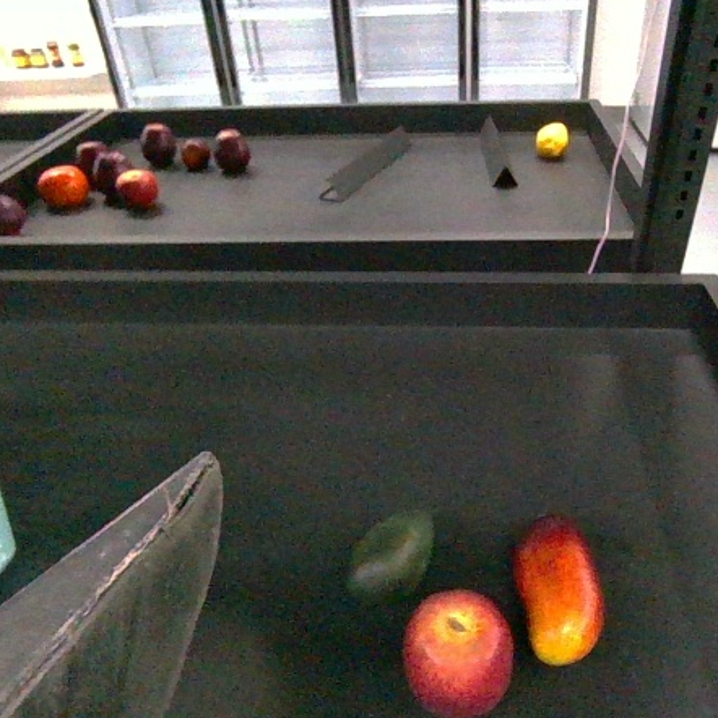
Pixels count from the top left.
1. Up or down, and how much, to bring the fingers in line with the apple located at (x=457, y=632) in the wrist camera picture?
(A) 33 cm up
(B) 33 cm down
(B)
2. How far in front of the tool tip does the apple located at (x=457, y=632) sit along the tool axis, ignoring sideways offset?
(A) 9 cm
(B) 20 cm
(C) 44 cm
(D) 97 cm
(B)
